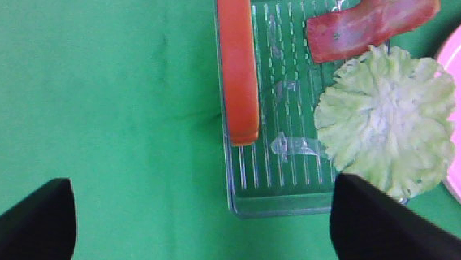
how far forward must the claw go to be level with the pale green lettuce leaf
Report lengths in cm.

18.2 centimeters

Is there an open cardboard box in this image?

no

